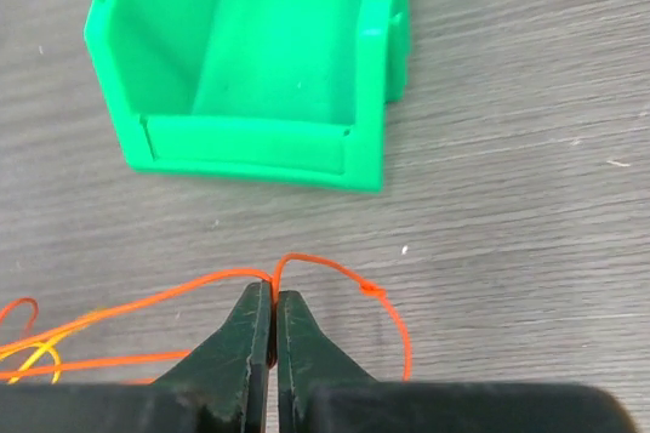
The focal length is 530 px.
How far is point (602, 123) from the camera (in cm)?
22.5
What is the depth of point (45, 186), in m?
0.298
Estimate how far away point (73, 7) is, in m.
0.322
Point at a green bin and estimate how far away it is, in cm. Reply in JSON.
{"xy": [247, 40], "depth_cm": 27.9}
